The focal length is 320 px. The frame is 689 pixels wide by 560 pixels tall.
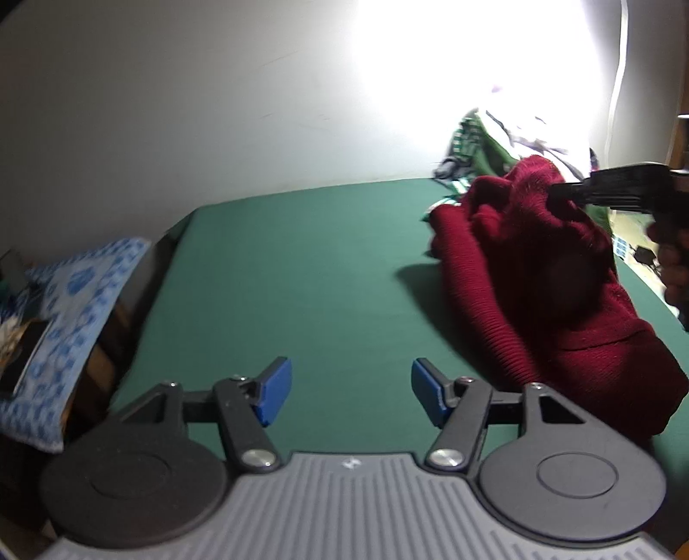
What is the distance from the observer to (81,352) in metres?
0.332

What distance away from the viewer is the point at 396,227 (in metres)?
0.502

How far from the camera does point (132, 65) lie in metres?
0.389

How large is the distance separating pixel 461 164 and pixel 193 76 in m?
0.575

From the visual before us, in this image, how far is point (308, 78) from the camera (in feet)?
1.665

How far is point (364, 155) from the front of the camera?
0.630 m

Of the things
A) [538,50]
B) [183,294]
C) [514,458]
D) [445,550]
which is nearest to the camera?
[445,550]

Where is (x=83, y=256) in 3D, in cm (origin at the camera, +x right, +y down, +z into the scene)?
(-58.7, -6.6, 51.0)

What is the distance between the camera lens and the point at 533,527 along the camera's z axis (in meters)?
0.038

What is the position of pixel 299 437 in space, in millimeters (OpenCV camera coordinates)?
(-47, 127, 248)

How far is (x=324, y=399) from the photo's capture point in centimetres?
27.7

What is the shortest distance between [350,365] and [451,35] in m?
0.642

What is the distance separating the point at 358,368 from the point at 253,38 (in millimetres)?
575

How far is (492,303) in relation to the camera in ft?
1.029

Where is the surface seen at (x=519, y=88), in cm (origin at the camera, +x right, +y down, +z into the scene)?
(33.6, -40.4, 50.1)

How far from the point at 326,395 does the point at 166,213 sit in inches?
22.16

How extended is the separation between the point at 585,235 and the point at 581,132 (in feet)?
1.145

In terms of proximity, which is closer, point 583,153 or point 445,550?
point 445,550

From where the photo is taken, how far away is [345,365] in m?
0.306

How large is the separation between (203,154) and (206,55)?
0.204m

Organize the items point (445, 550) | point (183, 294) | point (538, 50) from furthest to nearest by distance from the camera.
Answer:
point (538, 50)
point (183, 294)
point (445, 550)

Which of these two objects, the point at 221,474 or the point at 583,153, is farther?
the point at 583,153
